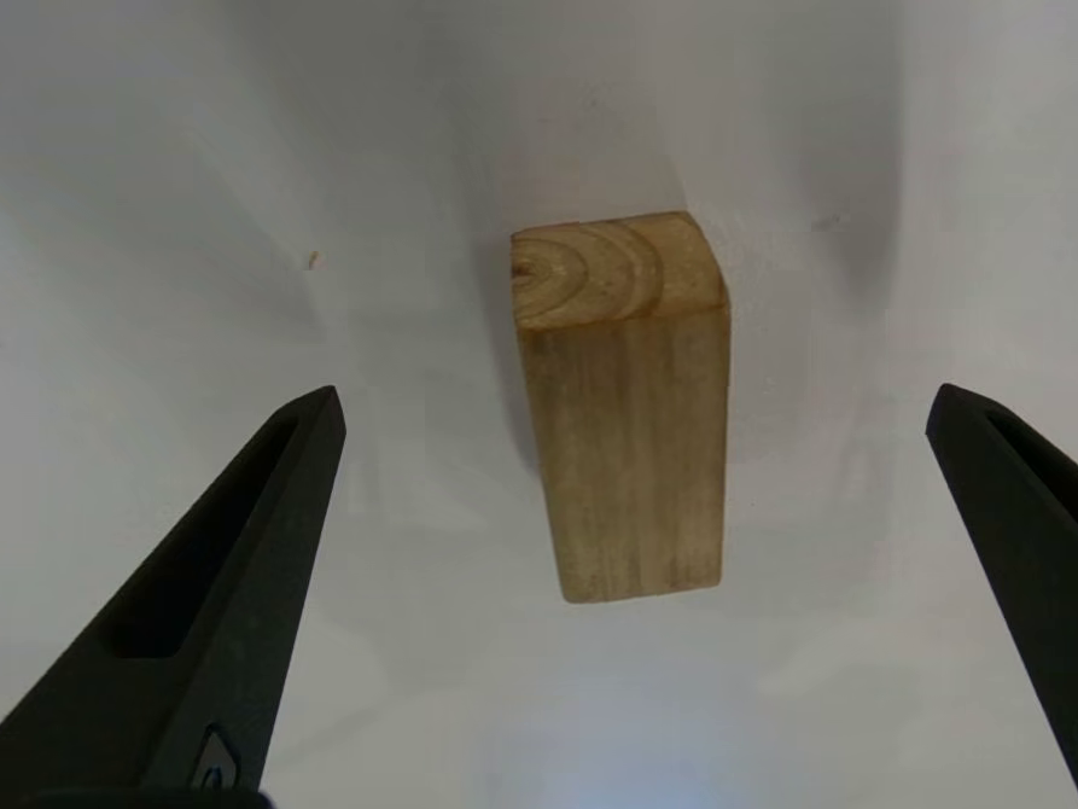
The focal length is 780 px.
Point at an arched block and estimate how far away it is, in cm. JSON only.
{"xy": [628, 409], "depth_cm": 11.3}
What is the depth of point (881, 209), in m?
0.13
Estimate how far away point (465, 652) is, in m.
0.20
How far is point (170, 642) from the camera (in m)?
0.08
